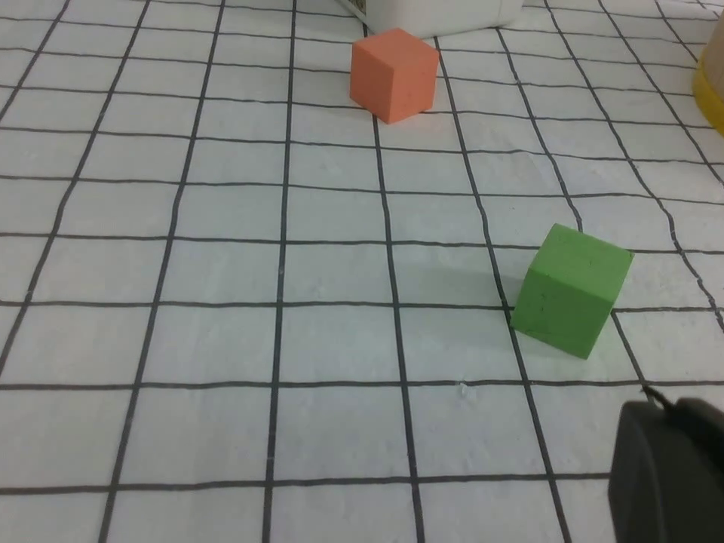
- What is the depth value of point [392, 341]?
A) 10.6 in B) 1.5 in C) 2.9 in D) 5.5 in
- A
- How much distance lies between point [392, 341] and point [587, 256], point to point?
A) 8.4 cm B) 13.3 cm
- A
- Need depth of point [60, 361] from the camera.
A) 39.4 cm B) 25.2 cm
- B
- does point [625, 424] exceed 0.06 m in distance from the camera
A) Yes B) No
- A
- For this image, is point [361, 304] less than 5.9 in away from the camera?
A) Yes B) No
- B
